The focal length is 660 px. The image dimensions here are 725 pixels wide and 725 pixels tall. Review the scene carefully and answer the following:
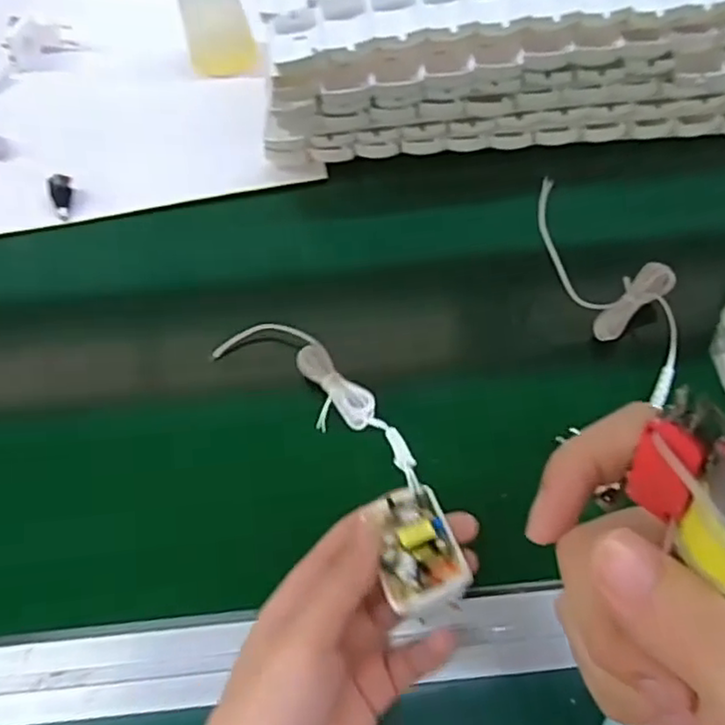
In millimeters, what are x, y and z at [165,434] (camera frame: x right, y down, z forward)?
(-184, 67, 640)

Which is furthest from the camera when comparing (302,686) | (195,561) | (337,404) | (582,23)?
(195,561)

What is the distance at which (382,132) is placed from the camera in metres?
0.56

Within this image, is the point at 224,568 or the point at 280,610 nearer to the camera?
the point at 280,610

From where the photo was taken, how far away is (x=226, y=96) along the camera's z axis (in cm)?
65.7

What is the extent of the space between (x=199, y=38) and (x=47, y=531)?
57.4cm

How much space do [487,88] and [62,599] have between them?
72.4 cm

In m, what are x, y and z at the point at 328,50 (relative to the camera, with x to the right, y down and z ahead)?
(-0.024, -0.231, 0.481)

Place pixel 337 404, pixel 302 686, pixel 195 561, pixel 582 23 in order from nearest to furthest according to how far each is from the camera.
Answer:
pixel 302 686, pixel 337 404, pixel 582 23, pixel 195 561

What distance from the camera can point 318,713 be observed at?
278 millimetres

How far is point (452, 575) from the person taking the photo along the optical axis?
301 mm

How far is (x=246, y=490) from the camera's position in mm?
658

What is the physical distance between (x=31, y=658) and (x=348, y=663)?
18.7cm

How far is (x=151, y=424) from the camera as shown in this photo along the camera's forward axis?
63.5cm

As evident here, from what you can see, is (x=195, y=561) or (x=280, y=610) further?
(x=195, y=561)

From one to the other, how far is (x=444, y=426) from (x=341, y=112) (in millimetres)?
267

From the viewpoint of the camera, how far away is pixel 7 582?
0.76 meters

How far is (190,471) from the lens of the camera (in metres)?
0.65

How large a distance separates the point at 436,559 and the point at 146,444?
405 millimetres

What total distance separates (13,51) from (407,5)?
444 millimetres

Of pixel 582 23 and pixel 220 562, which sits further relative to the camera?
pixel 220 562

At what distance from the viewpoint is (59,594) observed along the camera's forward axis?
0.80 metres

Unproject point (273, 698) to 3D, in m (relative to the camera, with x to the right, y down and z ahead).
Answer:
(-0.035, 0.136, 0.275)
